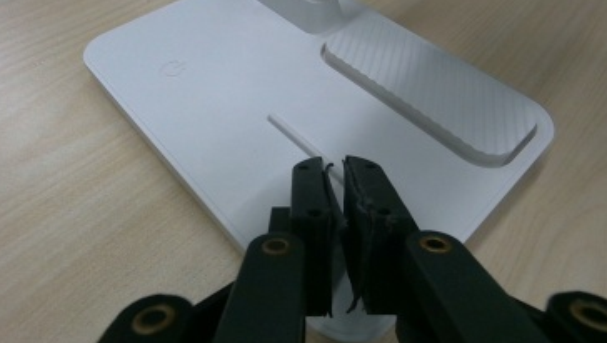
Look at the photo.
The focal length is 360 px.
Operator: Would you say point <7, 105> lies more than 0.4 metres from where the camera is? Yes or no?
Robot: No.
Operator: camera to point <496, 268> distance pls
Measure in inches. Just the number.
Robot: 5
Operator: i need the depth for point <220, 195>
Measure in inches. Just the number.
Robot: 5
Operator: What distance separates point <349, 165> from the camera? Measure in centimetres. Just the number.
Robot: 9
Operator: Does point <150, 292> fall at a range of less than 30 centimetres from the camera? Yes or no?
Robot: Yes.
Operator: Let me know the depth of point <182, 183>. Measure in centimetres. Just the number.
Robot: 12
